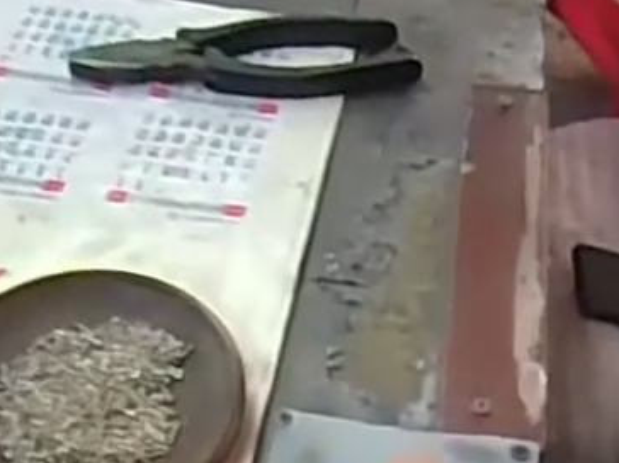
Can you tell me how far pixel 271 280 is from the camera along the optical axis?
46.4 cm

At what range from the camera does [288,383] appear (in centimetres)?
42.8

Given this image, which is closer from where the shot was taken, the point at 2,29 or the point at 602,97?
the point at 2,29

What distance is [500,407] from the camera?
424 millimetres

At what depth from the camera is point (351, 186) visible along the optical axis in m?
0.502

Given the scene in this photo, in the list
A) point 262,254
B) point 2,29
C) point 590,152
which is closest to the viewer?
point 262,254

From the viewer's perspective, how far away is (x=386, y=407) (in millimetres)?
422

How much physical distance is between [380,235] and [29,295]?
0.483 feet

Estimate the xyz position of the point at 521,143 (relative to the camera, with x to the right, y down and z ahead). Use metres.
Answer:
(0.099, -0.041, 0.530)

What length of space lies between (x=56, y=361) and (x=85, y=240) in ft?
0.232

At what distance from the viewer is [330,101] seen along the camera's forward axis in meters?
0.538

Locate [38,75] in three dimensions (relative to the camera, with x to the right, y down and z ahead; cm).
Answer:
(-13.3, -7.6, 55.5)

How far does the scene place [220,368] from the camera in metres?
0.421

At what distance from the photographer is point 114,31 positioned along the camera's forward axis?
58.1 cm

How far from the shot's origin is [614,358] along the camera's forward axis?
1.158 metres

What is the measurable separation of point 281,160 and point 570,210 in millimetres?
784

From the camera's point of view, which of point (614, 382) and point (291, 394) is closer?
point (291, 394)

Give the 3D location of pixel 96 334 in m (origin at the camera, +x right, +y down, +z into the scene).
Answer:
(-0.081, 0.039, 0.433)

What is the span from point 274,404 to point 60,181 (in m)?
0.155

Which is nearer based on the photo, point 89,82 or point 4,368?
point 4,368

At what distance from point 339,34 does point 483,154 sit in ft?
0.338

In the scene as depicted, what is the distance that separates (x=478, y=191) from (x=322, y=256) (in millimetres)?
86

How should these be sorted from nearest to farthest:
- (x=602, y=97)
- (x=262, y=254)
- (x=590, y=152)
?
(x=262, y=254), (x=590, y=152), (x=602, y=97)
